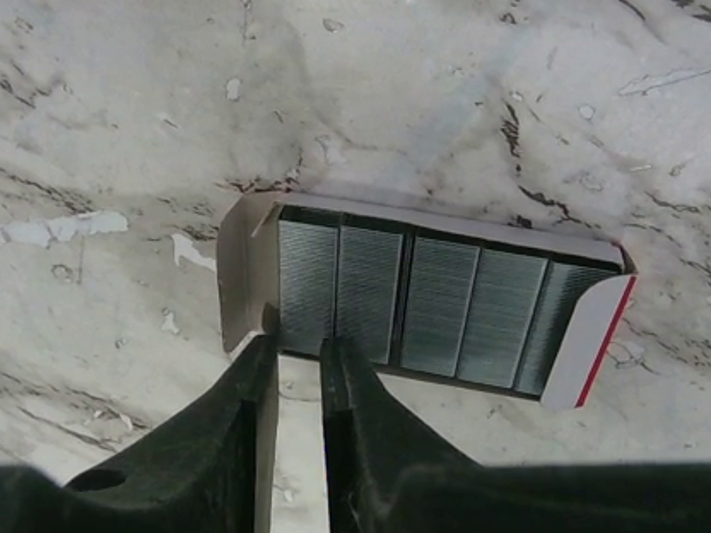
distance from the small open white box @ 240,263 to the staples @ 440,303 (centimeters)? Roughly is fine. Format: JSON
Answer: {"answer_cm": 4}
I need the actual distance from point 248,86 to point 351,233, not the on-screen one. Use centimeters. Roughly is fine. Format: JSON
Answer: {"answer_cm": 3}
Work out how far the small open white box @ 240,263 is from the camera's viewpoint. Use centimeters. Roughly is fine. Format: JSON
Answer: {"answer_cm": 15}
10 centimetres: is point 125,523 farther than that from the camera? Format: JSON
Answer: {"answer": false}
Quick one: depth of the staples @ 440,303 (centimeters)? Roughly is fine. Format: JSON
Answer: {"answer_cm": 14}
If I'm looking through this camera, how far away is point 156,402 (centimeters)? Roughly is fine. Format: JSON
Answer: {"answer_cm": 19}
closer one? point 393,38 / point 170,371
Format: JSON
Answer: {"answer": "point 393,38"}
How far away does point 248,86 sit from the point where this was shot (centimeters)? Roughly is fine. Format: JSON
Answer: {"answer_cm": 13}
